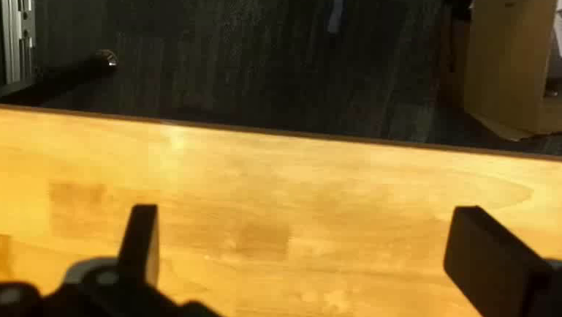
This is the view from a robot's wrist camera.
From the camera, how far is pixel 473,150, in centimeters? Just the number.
55.6

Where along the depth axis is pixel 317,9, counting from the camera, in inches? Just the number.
51.6

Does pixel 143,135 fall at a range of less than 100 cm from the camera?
Yes

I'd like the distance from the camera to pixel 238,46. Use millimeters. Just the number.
1341

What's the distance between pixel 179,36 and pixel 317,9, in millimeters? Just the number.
342

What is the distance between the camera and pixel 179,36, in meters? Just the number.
1.338

